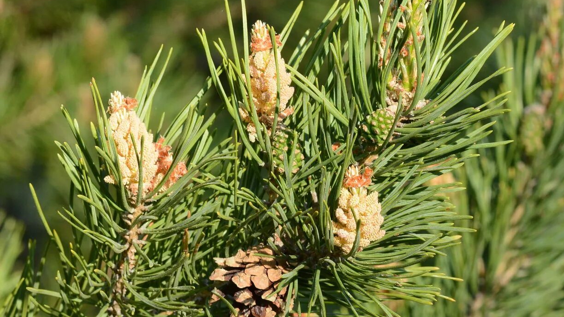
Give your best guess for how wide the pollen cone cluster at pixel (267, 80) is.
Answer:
0.02 m
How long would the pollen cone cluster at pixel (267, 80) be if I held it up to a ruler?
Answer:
0.05 m
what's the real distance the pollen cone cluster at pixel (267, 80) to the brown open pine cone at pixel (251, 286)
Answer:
0.09 m
